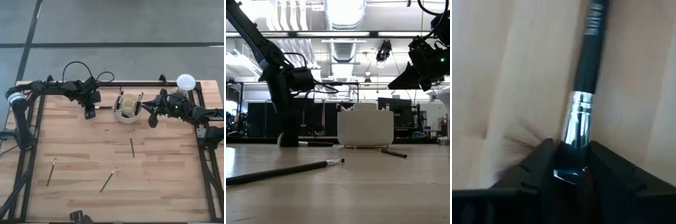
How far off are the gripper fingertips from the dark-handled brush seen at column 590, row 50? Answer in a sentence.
From the end effector fingertips to the dark-handled brush seen at column 590, row 50 it is 2.1 inches.
